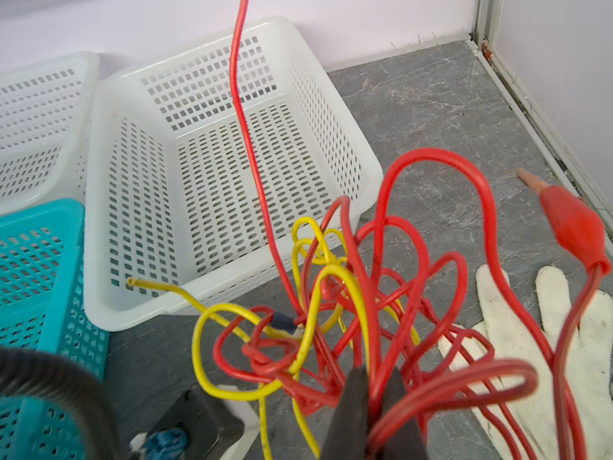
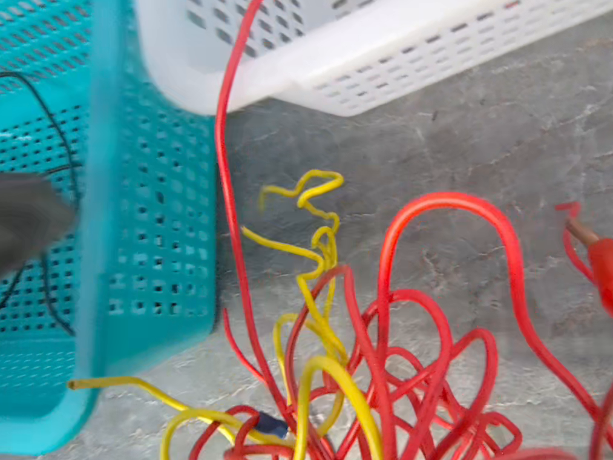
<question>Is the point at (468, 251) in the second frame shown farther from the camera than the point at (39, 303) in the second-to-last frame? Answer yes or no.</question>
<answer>no</answer>
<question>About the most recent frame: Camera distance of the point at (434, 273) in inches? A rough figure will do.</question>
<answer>8 in</answer>
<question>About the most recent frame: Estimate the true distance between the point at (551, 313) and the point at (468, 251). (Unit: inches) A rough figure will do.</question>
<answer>2 in</answer>
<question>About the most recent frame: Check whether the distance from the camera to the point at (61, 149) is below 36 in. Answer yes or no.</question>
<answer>yes</answer>
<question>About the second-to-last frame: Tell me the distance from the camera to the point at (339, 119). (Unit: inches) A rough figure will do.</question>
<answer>14 in</answer>
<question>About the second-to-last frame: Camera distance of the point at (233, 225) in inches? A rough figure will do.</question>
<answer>18 in</answer>
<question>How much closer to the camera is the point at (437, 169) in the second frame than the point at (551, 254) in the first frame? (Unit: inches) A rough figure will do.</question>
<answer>4 in</answer>
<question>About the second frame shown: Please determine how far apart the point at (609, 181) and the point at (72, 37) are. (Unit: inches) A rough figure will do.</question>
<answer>14 in</answer>
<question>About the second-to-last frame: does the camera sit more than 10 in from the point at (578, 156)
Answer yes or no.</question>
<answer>yes</answer>
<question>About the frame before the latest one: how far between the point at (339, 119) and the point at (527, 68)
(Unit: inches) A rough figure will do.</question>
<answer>13 in</answer>
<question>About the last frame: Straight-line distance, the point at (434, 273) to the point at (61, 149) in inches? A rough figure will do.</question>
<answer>13 in</answer>
